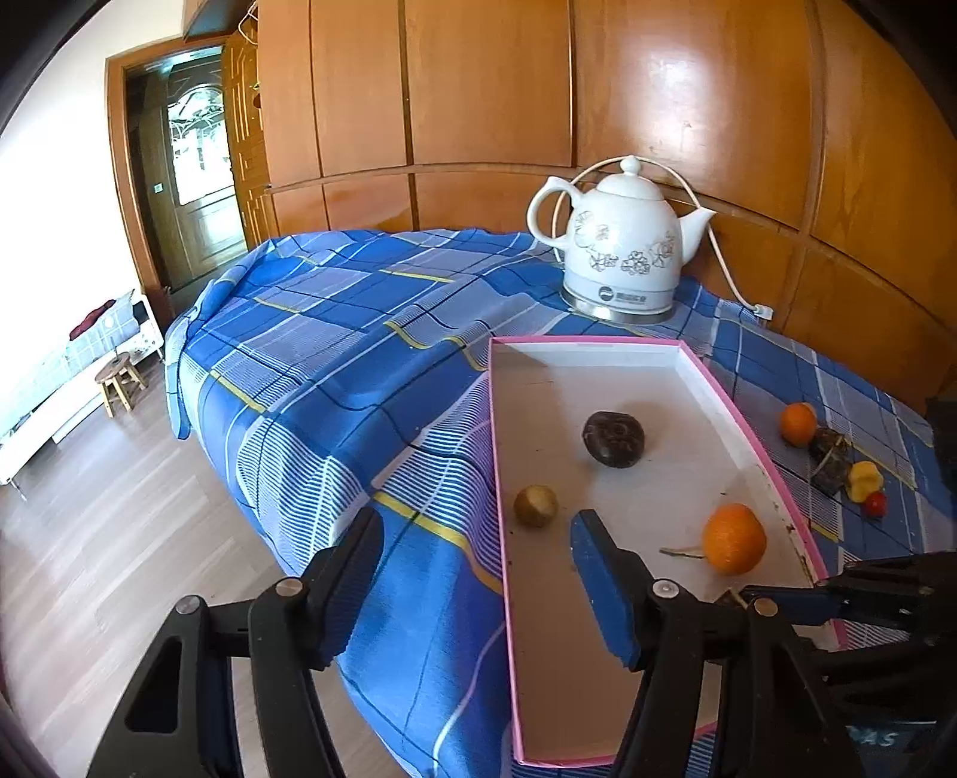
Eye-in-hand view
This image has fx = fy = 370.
Query: Which is nearer to the camera, would you say: the pink-rimmed white tray or the orange?
Result: Closer: the orange
Query: Does the small yellow-green fruit at pixel (536, 506) stretch wider than 4 cm? (Y/N)
Result: N
Query: depth from camera for the dark wrinkled fruit at pixel (614, 438)
I need it in cm. No need to be exact.
Result: Depth: 22 cm.
Query: Figure out whether the white floral kettle or the small yellow-green fruit at pixel (536, 506) is nearer the camera.
Result: The small yellow-green fruit is closer to the camera.
